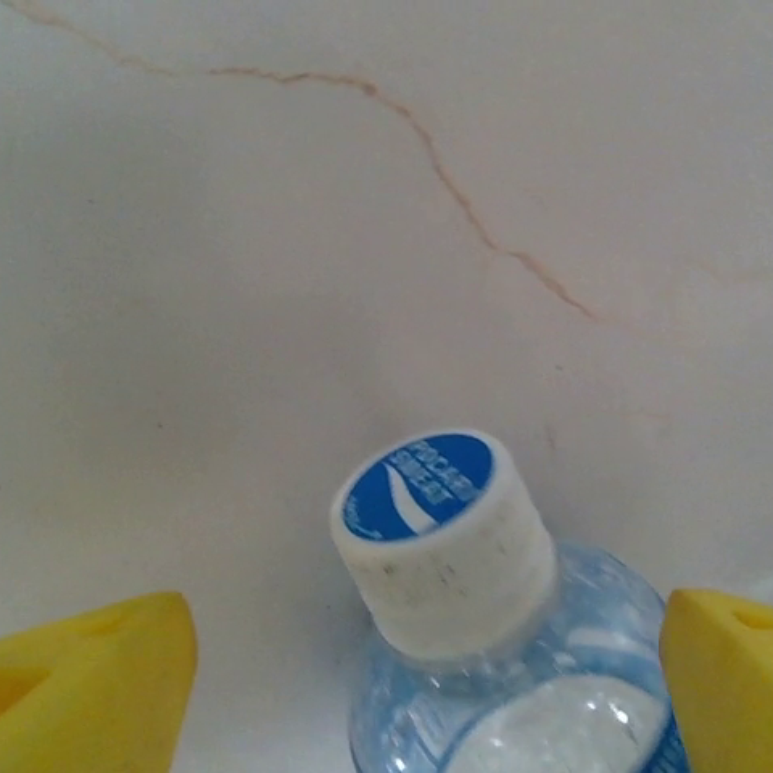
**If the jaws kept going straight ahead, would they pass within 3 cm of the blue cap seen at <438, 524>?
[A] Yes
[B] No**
A

